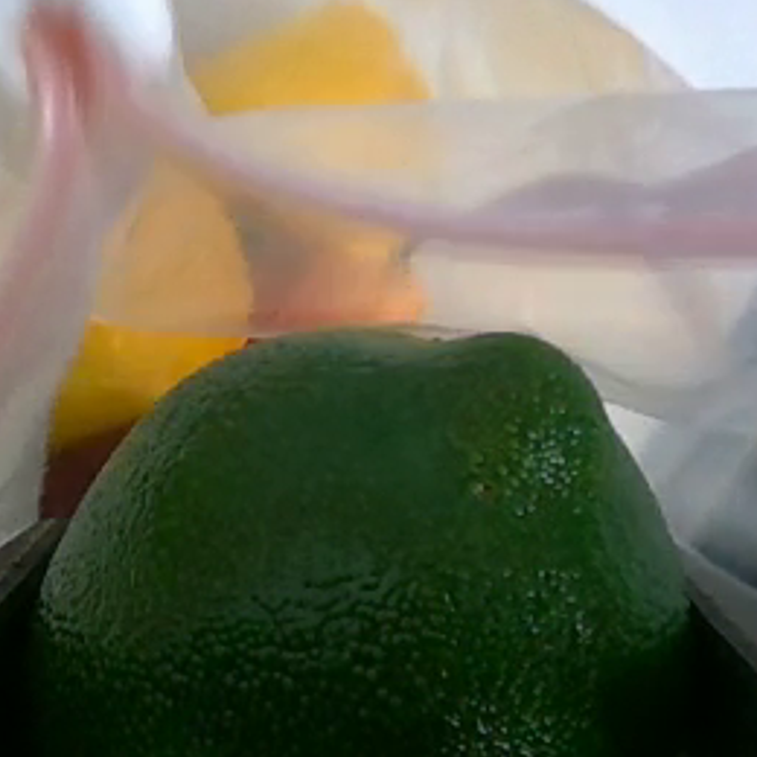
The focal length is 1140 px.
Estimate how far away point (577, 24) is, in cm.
42.7
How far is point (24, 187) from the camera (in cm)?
30.3
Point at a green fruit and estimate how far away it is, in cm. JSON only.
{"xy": [353, 685], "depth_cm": 9.3}
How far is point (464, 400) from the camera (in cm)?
10.5
